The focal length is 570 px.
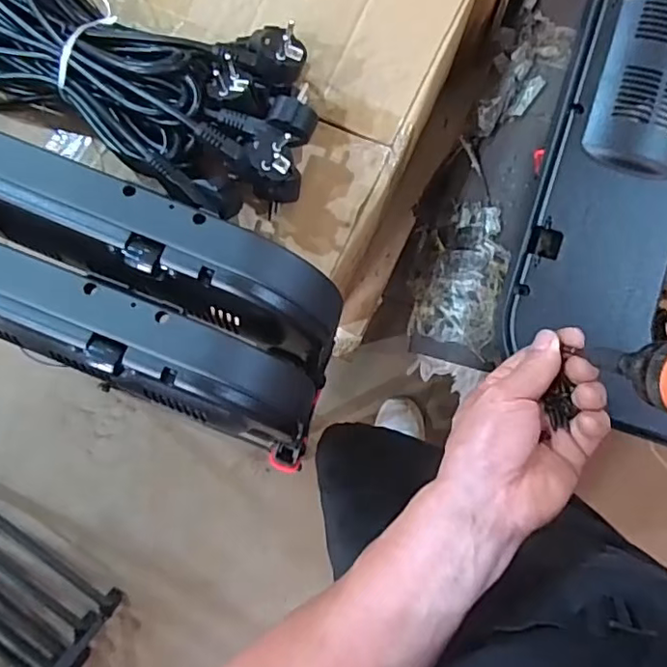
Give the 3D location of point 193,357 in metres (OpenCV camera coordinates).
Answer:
(-0.088, 0.013, 0.362)

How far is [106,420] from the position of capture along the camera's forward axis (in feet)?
4.66

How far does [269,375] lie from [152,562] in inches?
48.71

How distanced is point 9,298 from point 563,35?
51.3cm

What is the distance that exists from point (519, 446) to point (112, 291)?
279mm

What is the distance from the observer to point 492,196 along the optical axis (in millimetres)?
516

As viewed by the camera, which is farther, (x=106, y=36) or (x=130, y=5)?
(x=130, y=5)

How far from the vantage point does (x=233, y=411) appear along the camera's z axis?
0.38 metres

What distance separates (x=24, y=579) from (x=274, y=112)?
4.768 feet

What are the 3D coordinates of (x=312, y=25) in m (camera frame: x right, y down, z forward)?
(-0.018, -0.264, 0.459)

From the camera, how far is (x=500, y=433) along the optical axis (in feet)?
1.25

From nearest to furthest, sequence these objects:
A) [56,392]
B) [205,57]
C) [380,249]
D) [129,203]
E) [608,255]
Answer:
[129,203], [205,57], [608,255], [380,249], [56,392]

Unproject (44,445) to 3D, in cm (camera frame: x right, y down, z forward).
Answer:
(-69.1, 25.9, 139.8)

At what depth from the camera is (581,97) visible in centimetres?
46.4

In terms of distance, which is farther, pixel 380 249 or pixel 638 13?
pixel 380 249

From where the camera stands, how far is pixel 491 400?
391 millimetres

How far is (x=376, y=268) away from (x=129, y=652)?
1209 millimetres

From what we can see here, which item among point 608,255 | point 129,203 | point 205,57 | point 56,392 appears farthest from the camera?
point 56,392

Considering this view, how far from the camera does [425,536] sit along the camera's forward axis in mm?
378

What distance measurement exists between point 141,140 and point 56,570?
52.07 inches

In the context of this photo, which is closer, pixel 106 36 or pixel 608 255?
pixel 106 36

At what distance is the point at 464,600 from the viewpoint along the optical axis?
0.37 meters

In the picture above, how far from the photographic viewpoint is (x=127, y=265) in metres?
0.36
